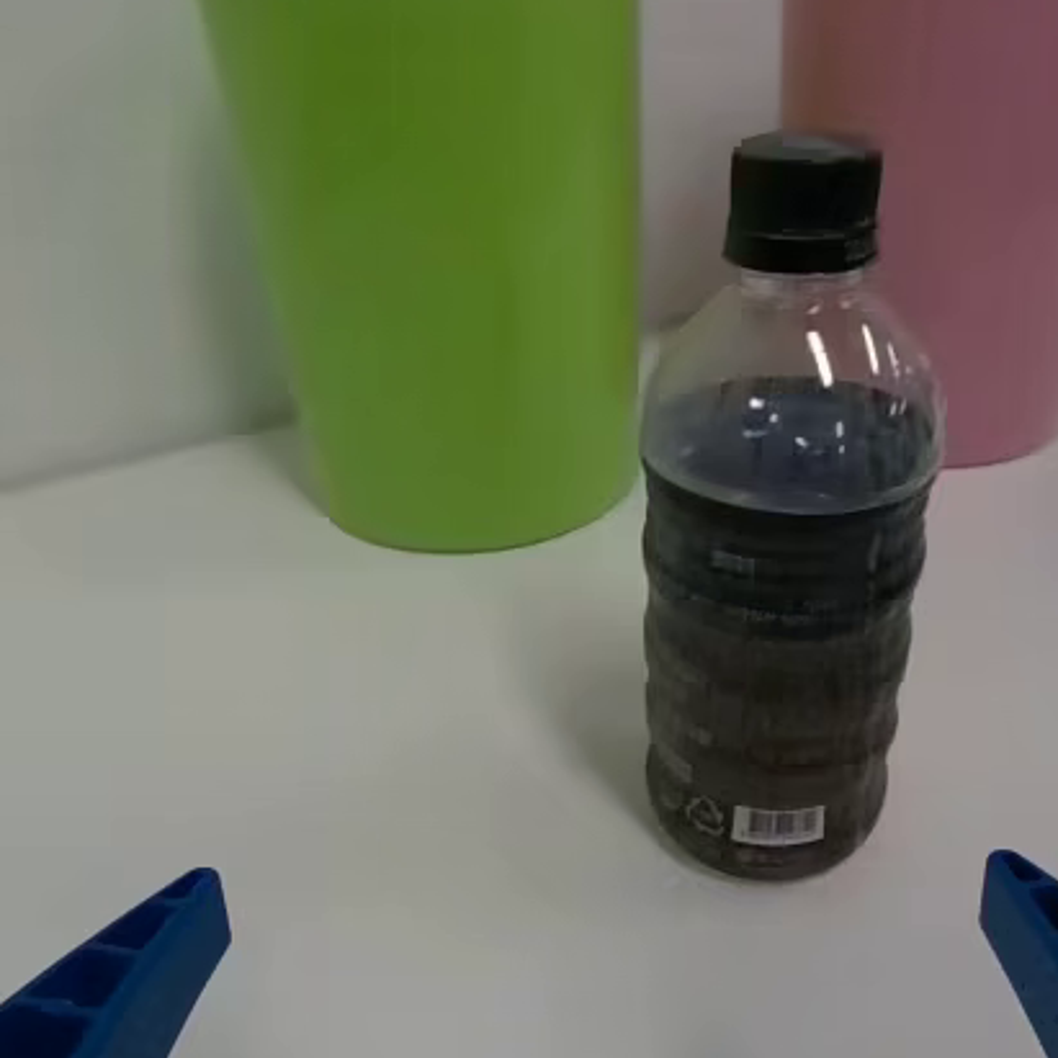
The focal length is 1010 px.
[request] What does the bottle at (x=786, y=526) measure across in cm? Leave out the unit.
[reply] 6.3
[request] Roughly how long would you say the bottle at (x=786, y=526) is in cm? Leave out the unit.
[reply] 18.2
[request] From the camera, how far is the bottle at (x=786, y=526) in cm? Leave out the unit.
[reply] 21.0
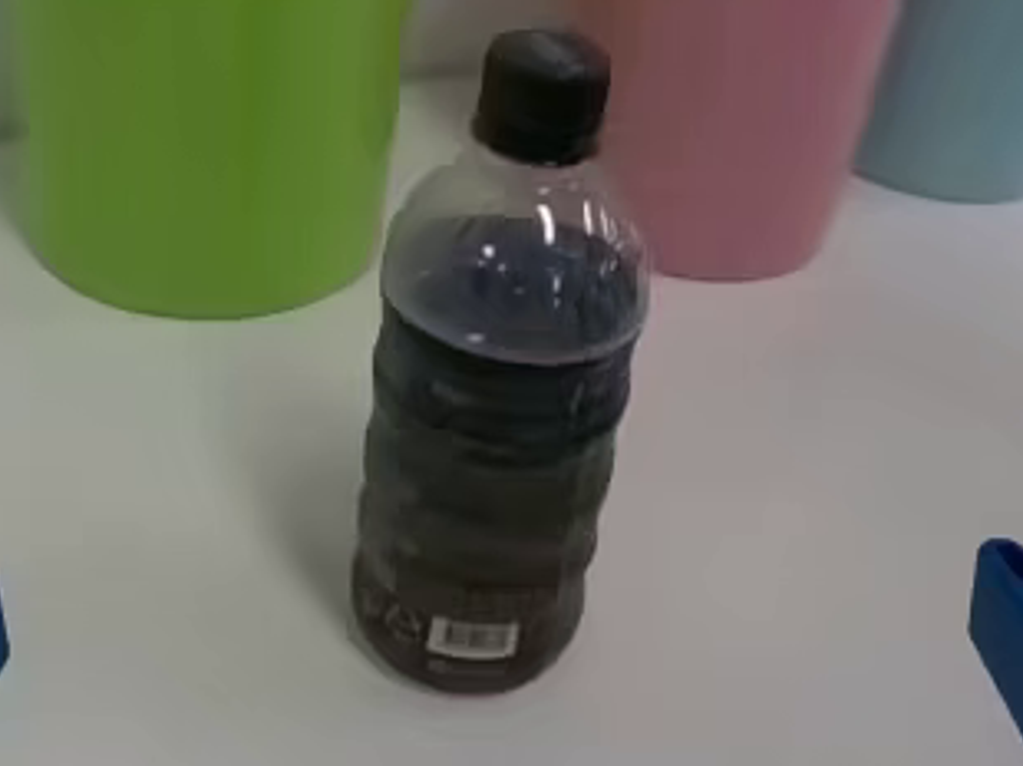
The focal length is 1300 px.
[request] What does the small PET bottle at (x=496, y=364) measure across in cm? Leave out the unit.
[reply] 6.5
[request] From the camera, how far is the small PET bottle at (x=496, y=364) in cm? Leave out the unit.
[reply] 30.7
